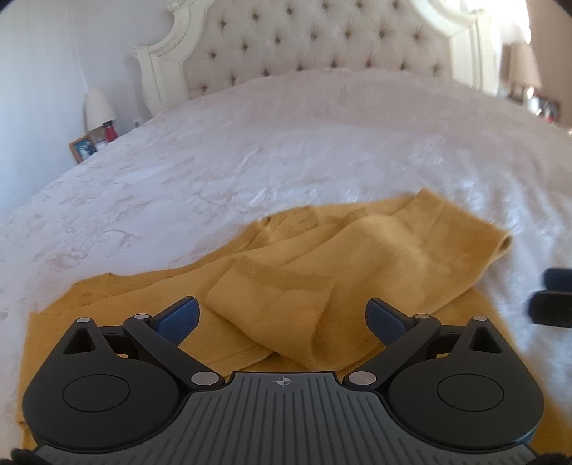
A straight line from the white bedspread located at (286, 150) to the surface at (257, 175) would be 0.108 m long.
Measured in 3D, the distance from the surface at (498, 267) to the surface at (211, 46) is 1.349 m.
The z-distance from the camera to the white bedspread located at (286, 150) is 0.459 m.
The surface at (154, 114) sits 1.224 m from the camera.
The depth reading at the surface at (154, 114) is 1.220 m.
